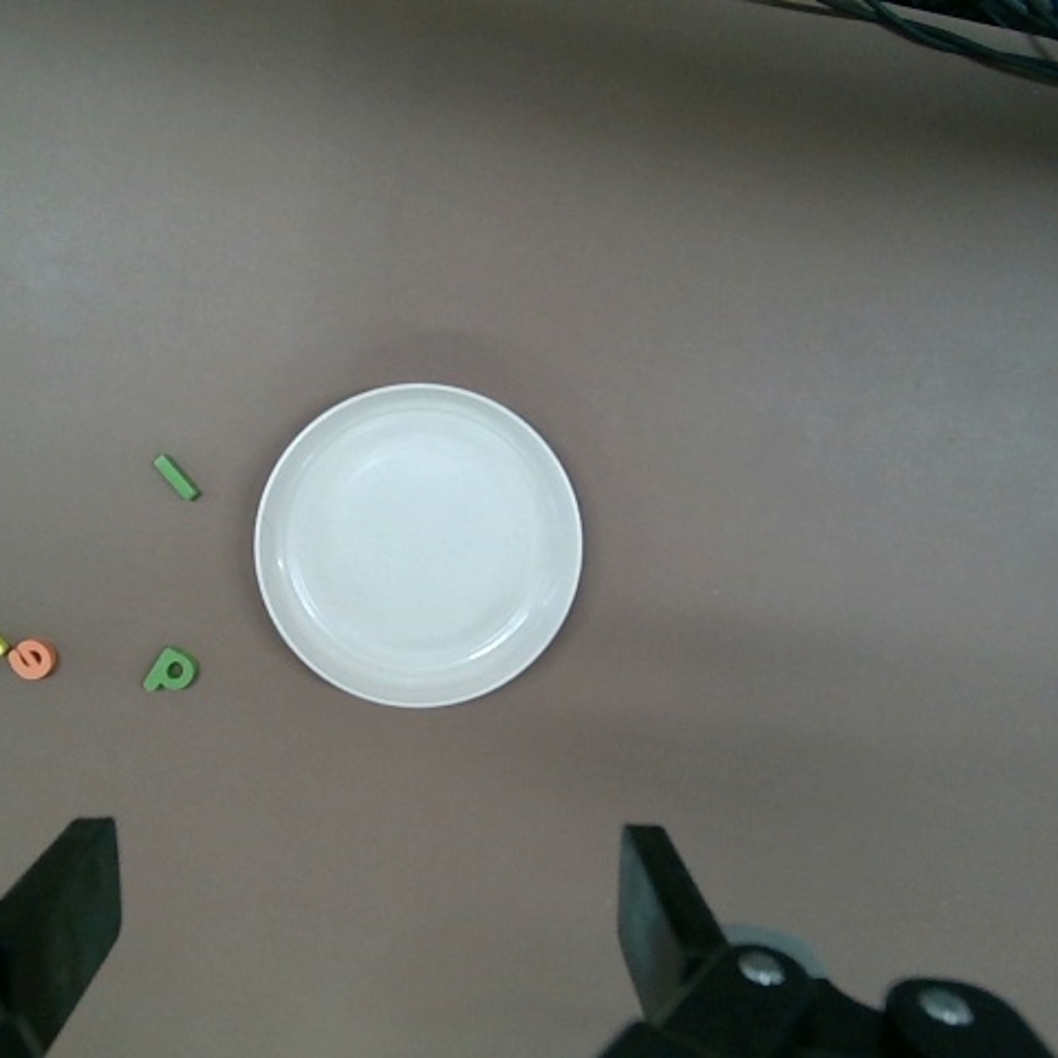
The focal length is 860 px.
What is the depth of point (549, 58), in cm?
50.6
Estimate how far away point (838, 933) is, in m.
0.576
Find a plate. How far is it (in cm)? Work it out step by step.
Pixel: (419, 538)
Opposite edges: (254, 545), (580, 545)
Apparent span = 580 - 254 = 326 px
Real span ≈ 19.8 cm
Depth = focal length * real span / apparent span = 860 * 19.8 / 326 = 52.2 cm
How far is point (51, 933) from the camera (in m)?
0.122
